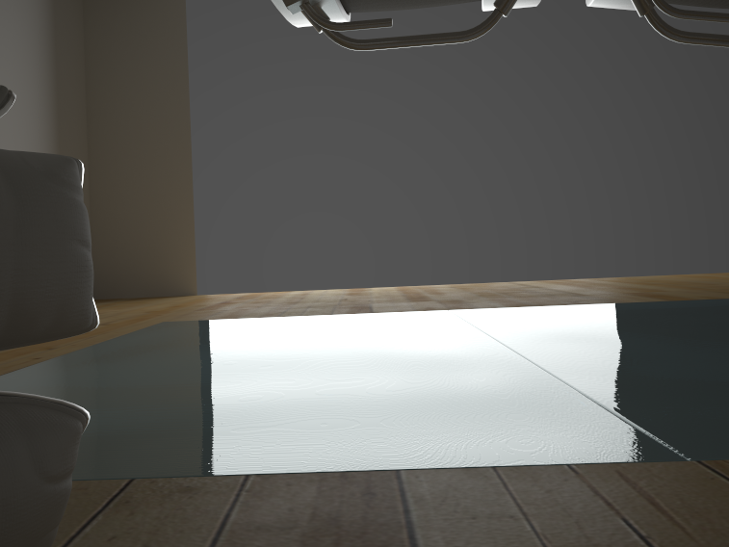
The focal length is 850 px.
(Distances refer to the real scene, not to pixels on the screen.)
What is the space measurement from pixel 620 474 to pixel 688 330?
4.73 feet

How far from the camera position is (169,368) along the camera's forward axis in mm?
1819

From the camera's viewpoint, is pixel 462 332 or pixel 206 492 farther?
pixel 462 332

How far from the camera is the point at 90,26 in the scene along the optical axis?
588cm

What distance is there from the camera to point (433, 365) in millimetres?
1704

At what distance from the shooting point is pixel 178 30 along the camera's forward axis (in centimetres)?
589

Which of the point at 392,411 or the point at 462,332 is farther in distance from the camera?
the point at 462,332

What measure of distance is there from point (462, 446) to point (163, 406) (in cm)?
55

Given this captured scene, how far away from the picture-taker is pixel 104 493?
2.75 ft

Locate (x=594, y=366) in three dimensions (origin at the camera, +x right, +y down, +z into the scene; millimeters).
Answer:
(422, 170, 1606)

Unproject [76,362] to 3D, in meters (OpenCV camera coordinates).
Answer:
(-0.68, 0.21, 2.00)

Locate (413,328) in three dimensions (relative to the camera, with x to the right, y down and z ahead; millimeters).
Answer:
(144, 163, 2548)

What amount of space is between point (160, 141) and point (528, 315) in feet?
12.3

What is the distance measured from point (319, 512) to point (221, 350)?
1437 millimetres

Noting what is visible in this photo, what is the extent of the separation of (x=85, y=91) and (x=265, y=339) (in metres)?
4.15

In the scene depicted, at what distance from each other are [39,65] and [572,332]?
3.99 meters

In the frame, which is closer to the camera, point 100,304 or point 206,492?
point 206,492

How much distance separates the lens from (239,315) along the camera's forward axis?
352 centimetres

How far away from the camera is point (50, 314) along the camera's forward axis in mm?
518

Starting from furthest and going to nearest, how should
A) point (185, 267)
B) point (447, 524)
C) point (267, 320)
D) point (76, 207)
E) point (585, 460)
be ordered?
point (185, 267), point (267, 320), point (585, 460), point (447, 524), point (76, 207)

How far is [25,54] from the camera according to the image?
189 inches

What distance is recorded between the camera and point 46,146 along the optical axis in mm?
5109

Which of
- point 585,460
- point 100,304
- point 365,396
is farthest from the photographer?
point 100,304
